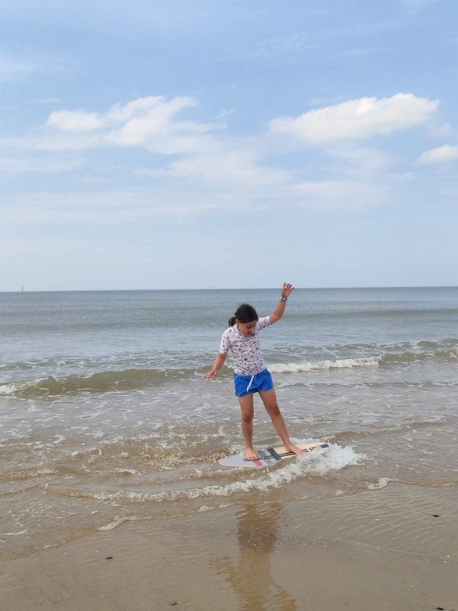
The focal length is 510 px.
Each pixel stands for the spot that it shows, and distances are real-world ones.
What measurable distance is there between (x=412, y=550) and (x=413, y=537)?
0.84 feet

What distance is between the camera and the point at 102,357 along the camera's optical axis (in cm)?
1822

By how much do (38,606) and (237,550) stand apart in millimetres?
1543

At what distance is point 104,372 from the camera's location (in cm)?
1404

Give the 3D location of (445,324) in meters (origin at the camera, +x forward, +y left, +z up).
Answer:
(33.19, -14.25, -1.27)

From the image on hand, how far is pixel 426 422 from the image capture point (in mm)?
8439

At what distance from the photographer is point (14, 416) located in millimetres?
9602

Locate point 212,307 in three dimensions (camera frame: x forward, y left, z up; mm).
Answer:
(61663, 1999, -250)

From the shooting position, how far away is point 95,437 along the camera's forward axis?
26.5ft

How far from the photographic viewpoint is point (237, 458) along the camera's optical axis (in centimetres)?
676

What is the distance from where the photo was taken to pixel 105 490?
578cm

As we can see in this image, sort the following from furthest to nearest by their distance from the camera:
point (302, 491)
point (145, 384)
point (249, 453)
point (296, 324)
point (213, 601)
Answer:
1. point (296, 324)
2. point (145, 384)
3. point (249, 453)
4. point (302, 491)
5. point (213, 601)

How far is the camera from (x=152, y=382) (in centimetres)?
1296

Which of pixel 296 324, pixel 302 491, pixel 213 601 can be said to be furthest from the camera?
pixel 296 324

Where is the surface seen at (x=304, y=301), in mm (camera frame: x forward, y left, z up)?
(76005, -11299, 507)

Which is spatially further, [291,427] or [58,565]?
[291,427]

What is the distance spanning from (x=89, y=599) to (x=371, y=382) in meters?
9.82

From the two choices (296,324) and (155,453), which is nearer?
(155,453)

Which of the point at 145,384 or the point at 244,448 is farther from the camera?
the point at 145,384

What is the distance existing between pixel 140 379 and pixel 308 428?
19.8 feet

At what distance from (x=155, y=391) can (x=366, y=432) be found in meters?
5.45

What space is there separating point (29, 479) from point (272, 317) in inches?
140

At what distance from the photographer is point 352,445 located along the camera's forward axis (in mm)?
7287
